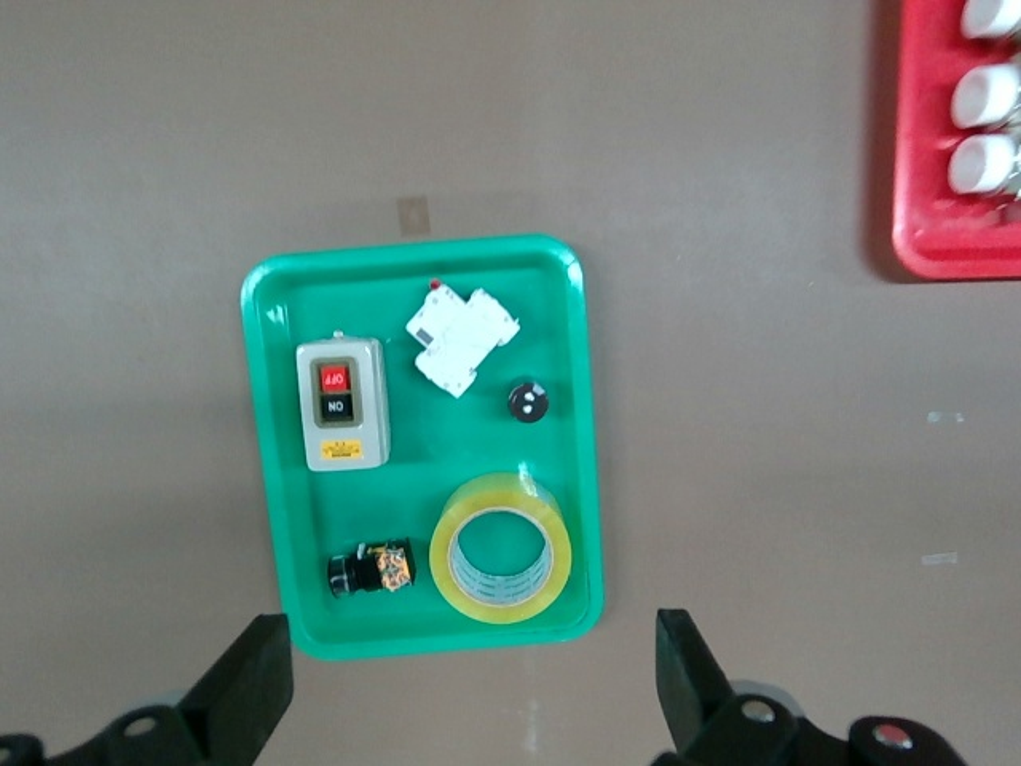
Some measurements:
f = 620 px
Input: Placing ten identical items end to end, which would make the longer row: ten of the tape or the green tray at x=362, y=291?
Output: the green tray
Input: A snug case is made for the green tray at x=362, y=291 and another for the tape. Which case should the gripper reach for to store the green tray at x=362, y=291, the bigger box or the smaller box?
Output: the bigger box
